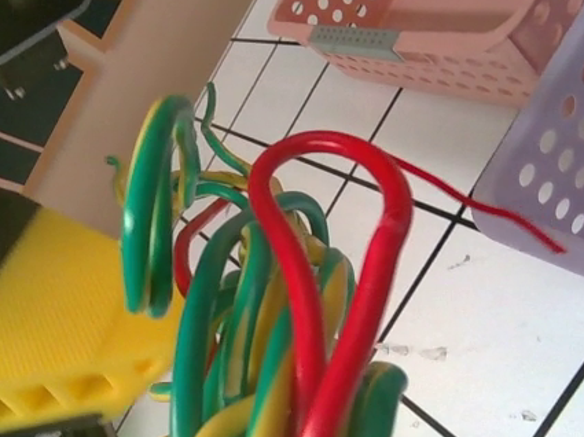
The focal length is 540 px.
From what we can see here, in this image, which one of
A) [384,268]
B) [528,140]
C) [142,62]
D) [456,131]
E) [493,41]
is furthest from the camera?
[142,62]

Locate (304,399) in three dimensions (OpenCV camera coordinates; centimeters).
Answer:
(0.1, 2.0, 6.0)

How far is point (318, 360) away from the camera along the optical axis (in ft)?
0.20

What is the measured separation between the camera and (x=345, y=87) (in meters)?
0.45

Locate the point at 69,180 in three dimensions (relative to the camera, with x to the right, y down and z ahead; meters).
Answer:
(-0.278, -0.048, 0.660)

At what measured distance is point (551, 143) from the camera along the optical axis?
22.4cm

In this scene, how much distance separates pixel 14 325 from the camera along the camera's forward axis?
0.11 metres

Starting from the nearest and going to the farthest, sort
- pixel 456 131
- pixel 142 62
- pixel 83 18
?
pixel 456 131, pixel 83 18, pixel 142 62

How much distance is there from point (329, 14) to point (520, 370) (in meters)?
0.28

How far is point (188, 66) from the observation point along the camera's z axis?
69.1cm

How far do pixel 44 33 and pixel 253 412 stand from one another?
13.5cm

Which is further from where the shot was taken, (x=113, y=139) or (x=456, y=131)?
(x=113, y=139)

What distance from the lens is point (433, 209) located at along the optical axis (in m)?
0.34

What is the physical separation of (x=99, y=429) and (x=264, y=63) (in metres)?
0.39

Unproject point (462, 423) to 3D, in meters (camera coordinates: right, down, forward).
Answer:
(0.083, 0.100, 0.265)

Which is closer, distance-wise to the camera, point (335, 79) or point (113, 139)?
point (335, 79)

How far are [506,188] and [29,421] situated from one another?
7.21 inches

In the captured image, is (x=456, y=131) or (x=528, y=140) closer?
(x=528, y=140)

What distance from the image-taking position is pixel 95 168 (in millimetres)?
671

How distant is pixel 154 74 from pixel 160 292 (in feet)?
2.11

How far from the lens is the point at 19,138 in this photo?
0.62 metres

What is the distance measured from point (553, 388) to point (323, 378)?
22.4 cm

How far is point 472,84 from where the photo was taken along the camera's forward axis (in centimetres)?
31.9
